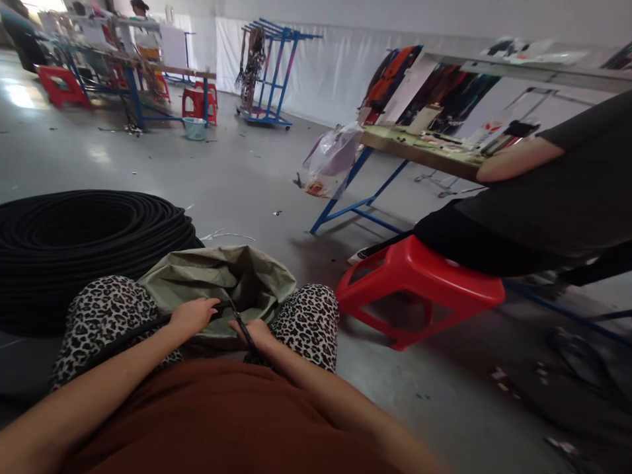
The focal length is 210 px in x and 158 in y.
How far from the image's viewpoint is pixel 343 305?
0.944 m

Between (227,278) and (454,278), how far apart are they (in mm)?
742

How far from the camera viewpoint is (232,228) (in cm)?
123.2

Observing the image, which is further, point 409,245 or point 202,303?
point 409,245

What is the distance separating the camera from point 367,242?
5.240ft

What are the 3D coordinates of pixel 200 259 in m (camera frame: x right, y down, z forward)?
(-0.442, 0.119, 0.733)

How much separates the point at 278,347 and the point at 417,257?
598mm

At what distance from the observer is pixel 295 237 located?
1371 mm

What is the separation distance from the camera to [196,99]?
7.601 ft

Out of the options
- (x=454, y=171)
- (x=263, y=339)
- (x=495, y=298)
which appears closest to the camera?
(x=263, y=339)

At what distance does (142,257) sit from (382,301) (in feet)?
3.934

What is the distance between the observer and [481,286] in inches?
29.88

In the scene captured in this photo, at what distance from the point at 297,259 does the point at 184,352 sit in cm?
75.8

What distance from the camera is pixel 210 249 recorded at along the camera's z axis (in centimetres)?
68.8

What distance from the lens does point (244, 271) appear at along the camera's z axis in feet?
2.714

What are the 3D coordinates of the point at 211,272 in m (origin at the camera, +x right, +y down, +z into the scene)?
(-0.371, 0.170, 0.687)

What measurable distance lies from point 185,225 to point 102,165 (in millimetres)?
1277

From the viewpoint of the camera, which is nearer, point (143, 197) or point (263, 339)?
point (263, 339)

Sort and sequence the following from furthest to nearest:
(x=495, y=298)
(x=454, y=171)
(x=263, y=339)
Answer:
(x=454, y=171), (x=495, y=298), (x=263, y=339)

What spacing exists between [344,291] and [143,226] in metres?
0.886

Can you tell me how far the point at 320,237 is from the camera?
146.5 cm

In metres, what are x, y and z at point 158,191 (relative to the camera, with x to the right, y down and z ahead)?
(-1.132, -0.441, 1.299)
